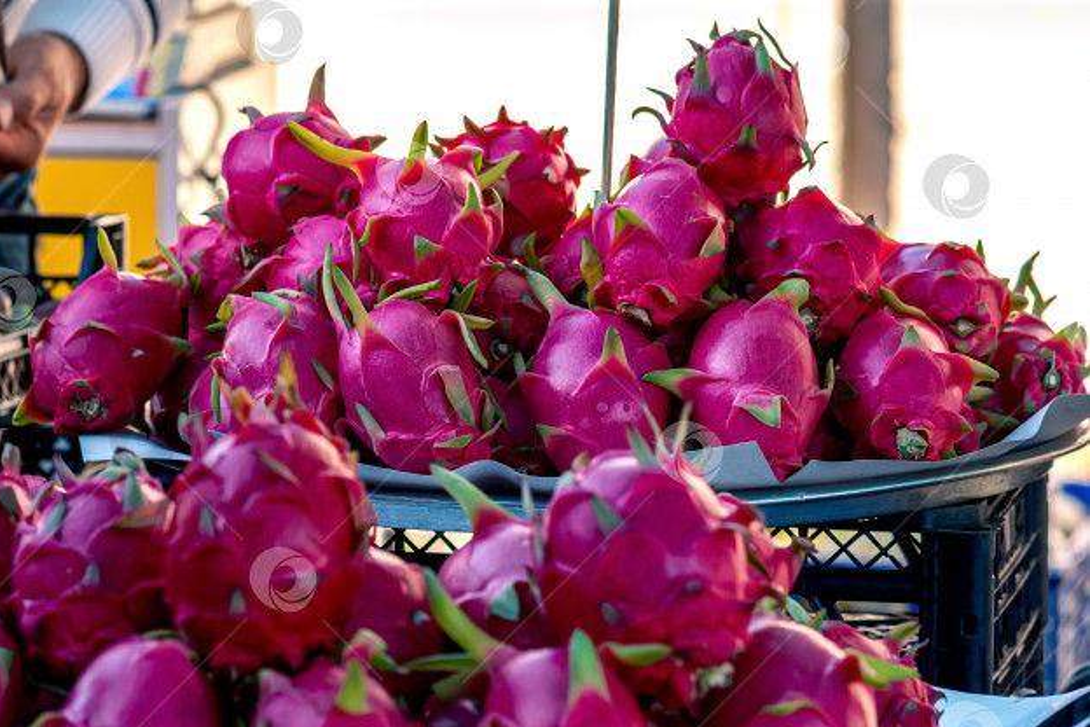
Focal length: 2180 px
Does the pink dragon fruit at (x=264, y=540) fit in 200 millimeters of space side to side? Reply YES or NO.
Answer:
YES
